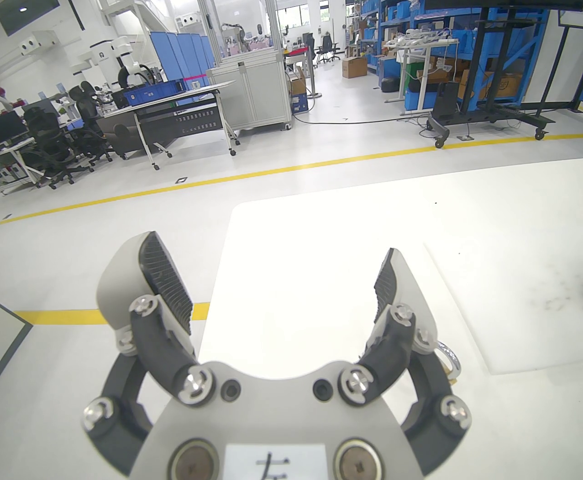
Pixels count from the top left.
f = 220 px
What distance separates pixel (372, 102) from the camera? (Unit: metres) Looks like 3.329 metres.
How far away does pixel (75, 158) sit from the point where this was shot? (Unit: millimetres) 3040 millimetres.
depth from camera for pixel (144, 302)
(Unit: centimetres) The depth is 7.9 centimetres.
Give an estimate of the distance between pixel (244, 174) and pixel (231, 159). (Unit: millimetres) My estimate is 447 millimetres.
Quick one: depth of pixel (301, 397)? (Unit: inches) Around 2.2 inches.
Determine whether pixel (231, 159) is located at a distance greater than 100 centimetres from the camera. Yes.
